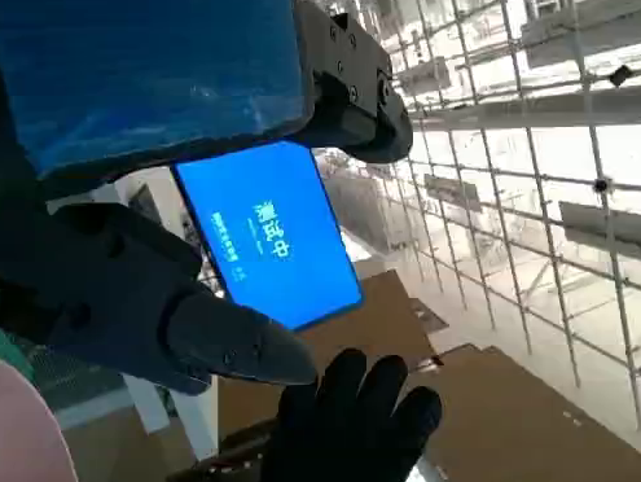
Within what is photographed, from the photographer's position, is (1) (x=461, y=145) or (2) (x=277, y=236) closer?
(2) (x=277, y=236)

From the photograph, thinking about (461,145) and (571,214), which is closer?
(571,214)

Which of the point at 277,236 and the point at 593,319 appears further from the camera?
the point at 593,319

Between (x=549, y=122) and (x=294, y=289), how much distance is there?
2596 mm

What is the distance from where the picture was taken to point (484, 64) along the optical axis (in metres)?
3.838

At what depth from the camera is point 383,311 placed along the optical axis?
4.174 meters

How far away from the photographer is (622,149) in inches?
115.32

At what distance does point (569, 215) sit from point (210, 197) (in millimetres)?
3003

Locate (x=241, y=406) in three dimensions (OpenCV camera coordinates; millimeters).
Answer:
(-571, 1192, 3702)

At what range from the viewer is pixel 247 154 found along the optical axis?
1.353 m

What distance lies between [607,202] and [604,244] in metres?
0.317

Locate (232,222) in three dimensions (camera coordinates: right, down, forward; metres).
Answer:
(-0.236, -0.051, 1.360)

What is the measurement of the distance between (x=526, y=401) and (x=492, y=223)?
71.24 inches

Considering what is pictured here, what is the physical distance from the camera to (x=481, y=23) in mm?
3739

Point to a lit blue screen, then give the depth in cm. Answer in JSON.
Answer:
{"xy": [269, 232], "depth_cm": 139.1}

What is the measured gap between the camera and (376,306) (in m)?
4.203

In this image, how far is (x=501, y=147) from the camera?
4046 mm

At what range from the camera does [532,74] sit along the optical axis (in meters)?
3.371
